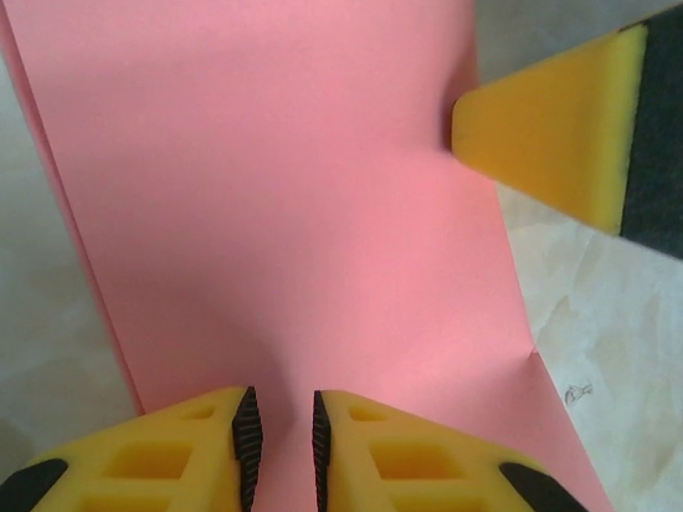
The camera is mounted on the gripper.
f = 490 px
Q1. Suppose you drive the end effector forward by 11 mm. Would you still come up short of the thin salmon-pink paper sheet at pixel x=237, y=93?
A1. yes

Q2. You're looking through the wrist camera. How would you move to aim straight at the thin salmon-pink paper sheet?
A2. left: 8 mm, up: 55 mm

